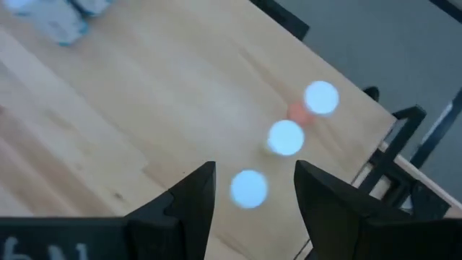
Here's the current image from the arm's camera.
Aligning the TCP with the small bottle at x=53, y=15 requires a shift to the left.
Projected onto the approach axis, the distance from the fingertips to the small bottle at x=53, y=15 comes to 12.9 cm.
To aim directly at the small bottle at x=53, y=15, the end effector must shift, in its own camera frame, up.
